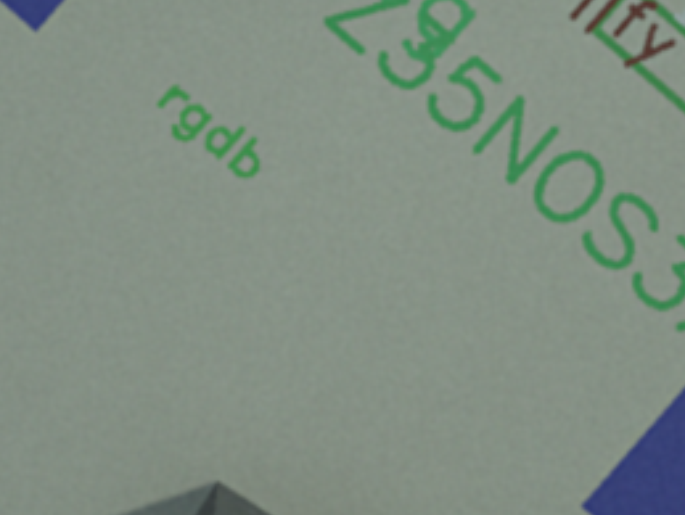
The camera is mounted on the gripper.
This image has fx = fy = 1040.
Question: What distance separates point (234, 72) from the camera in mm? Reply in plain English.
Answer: Looks like 213 mm.

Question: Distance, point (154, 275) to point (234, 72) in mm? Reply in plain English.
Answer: Close to 45 mm.

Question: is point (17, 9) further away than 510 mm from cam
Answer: no

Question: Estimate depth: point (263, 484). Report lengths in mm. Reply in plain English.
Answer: 214 mm.

